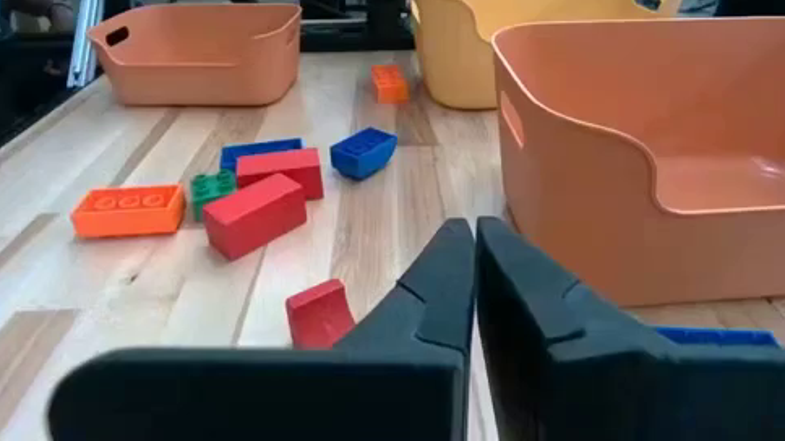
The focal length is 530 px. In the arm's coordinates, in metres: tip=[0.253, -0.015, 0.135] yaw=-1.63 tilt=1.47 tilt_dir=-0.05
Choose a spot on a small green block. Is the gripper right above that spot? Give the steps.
Small green block: at (210, 187)
Where the gripper would land: below the picture
Gap right in the picture ≈ -0.161 m
Gap up in the picture ≈ 0.236 m
Picture right, in the arm's axes = (cos(yaw), sin(yaw)) = (cos(-1.63), sin(-1.63)) = (-0.059, -0.998)
Picture up, in the arm's axes = (-sin(yaw), cos(yaw)) = (0.998, -0.059)
Move = gap right × picture right + gap up × picture up = -0.161 × (-0.059, -0.998) + 0.236 × (0.998, -0.059) = (0.245, 0.147) m
New position = tip + move = (0.253, -0.015) + (0.245, 0.147) = (0.498, 0.132) m
Length of the move = √(0.245² + 0.147²) = 0.286 m
Lined up (within 0.02 m)? 0.286 ≥ 0.02, so no
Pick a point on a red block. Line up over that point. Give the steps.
Red block: at (250, 216)
Where the gripper would land: below the picture
Gap right in the picture ≈ -0.118 m
Gap up in the picture ≈ 0.190 m
Picture right, in the arm's axes = (cos(yaw), sin(yaw)) = (cos(-1.63), sin(-1.63)) = (-0.059, -0.998)
Picture up, in the arm's axes = (-sin(yaw), cos(yaw)) = (0.998, -0.059)
Move = gap right × picture right + gap up × picture up = -0.118 × (-0.059, -0.998) + 0.190 × (0.998, -0.059) = (0.197, 0.107) m
New position = tip + move = (0.253, -0.015) + (0.197, 0.107) = (0.450, 0.092) m
Length of the move = √(0.197² + 0.107²) = 0.224 m
Lined up before the move (within 0.02 m)? 0.224 ≥ 0.02, so no
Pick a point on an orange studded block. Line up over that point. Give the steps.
Orange studded block: at (115, 211)
Where the gripper would land: below the picture
Gap right in the picture ≈ -0.212 m
Gap up in the picture ≈ 0.202 m
Picture right, in the arm's axes = (cos(yaw), sin(yaw)) = (cos(-1.63), sin(-1.63)) = (-0.059, -0.998)
Picture up, in the arm's axes = (-sin(yaw), cos(yaw)) = (0.998, -0.059)
Move = gap right × picture right + gap up × picture up = -0.212 × (-0.059, -0.998) + 0.202 × (0.998, -0.059) = (0.214, 0.200) m
New position = tip + move = (0.253, -0.015) + (0.214, 0.200) = (0.467, 0.185) m
Length of the move = √(0.214² + 0.200²) = 0.293 m
Lined up before the move (within 0.02 m)? 0.293 ≥ 0.02, so no
